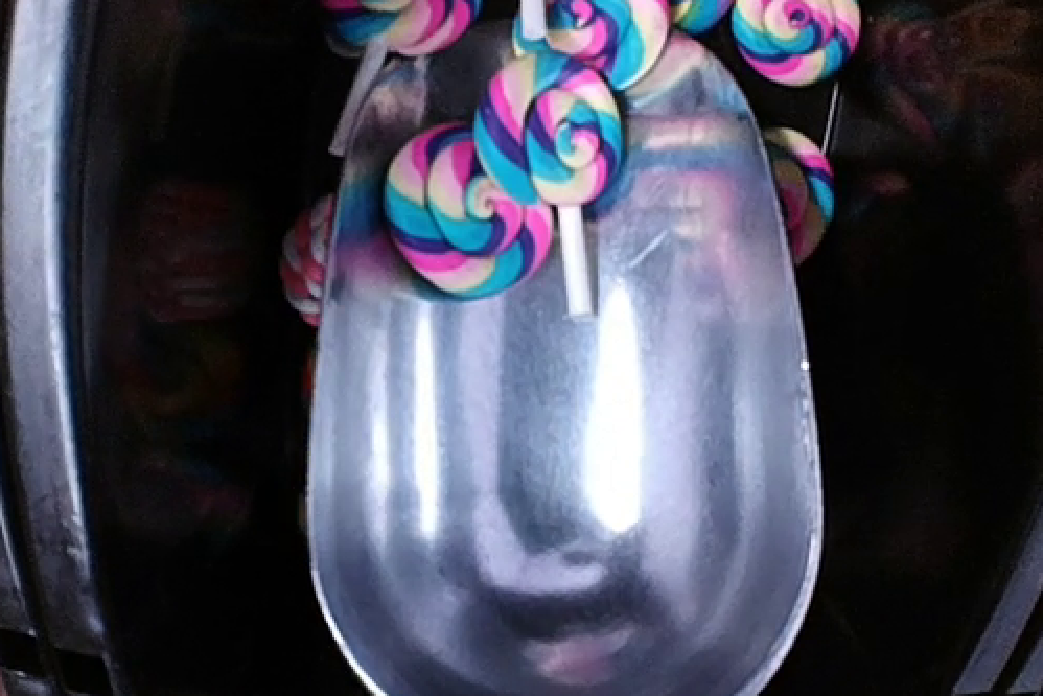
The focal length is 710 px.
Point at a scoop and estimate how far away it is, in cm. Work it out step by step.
Pixel: (567, 511)
Edges: (311, 465), (818, 485)
Apparent span = sqrt((818 - 311)**2 + (485 - 465)**2) = 507 px
Actual span ~ 6.0 cm
Depth = focal length * actual span / apparent span = 710 * 6.0 / 507 = 8.4 cm
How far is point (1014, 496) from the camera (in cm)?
7.1
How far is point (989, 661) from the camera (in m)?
0.08
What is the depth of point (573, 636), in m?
0.08
